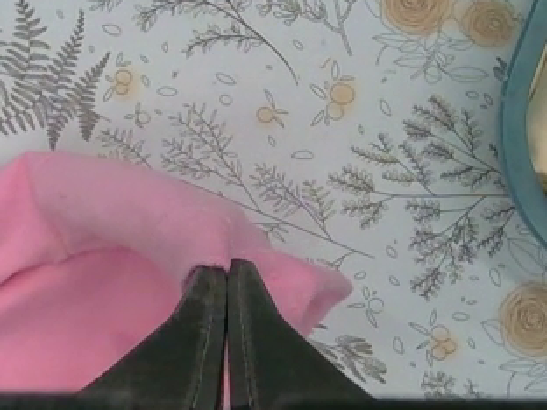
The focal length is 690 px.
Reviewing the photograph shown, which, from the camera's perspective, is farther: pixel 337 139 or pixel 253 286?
pixel 337 139

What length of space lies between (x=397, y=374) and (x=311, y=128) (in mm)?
137

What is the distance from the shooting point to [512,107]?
295 millimetres

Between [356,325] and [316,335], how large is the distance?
22mm

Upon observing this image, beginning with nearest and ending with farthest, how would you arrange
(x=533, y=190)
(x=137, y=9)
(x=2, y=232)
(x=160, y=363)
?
(x=160, y=363)
(x=533, y=190)
(x=2, y=232)
(x=137, y=9)

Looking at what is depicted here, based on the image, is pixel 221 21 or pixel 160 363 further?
pixel 221 21

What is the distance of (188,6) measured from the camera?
14.45 inches

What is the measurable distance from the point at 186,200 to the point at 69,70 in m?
0.139

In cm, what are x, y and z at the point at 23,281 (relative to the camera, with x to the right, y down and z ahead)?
(-12.1, 3.7, 32.8)

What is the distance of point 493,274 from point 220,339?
29.8 centimetres

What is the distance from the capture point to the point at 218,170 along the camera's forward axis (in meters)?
0.366

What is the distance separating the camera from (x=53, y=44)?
36.3cm

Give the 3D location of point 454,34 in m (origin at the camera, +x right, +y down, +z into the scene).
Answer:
(0.097, -0.092, 0.373)

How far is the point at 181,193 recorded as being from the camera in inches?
10.88

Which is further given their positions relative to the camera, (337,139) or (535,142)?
(337,139)

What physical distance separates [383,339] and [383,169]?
90 mm

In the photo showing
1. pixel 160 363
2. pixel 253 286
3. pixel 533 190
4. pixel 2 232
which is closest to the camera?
pixel 160 363

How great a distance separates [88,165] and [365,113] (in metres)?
0.151

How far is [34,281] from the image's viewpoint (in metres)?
0.328

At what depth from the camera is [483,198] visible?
372 mm

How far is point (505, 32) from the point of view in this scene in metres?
0.374

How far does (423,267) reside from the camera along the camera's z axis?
14.54 inches

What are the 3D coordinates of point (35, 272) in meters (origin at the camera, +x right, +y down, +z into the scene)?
(-0.115, 0.033, 0.329)
